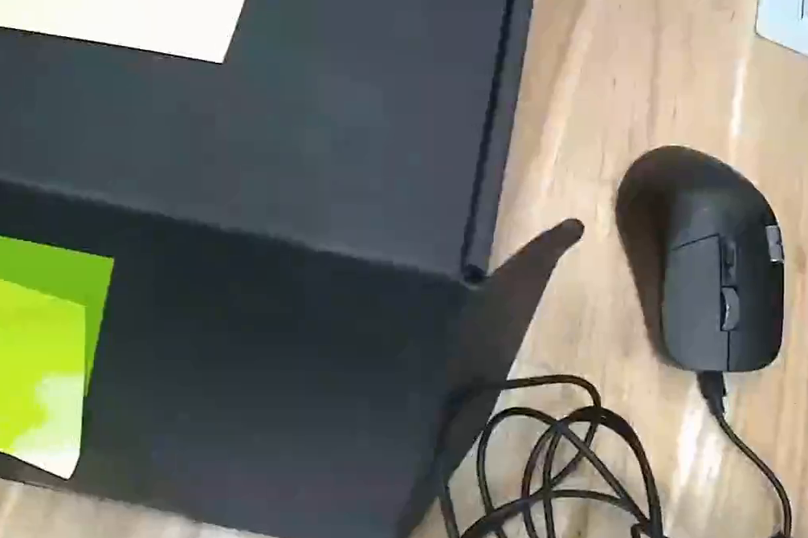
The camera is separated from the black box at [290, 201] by 19 cm.
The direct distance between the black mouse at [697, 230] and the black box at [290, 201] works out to 22 cm.
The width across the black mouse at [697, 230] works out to 7 cm.
